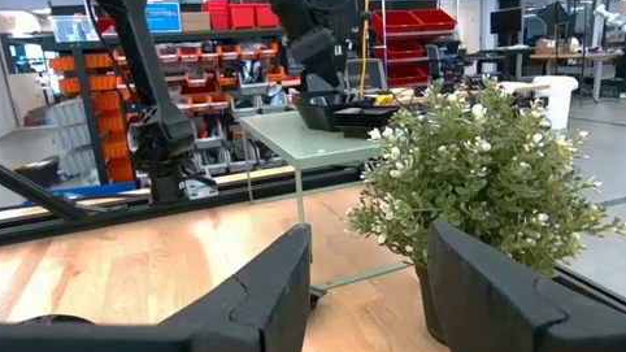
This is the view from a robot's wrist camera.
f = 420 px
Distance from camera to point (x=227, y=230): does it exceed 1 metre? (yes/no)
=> no
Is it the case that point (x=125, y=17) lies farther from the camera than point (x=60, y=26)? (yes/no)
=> no
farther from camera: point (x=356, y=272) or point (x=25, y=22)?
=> point (x=25, y=22)
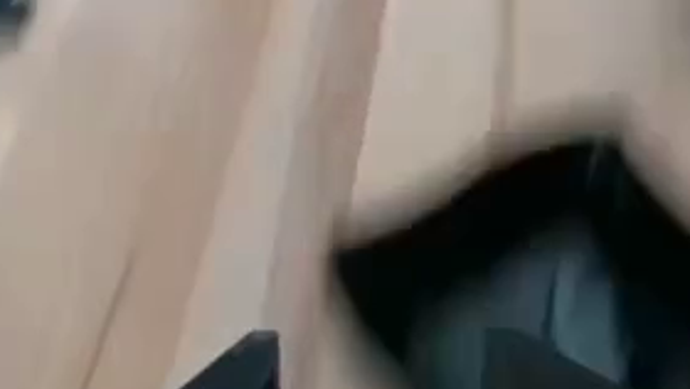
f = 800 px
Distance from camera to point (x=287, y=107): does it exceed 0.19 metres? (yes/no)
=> yes
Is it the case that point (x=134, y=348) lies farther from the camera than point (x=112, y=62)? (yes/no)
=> no
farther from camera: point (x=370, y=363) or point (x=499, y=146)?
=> point (x=499, y=146)
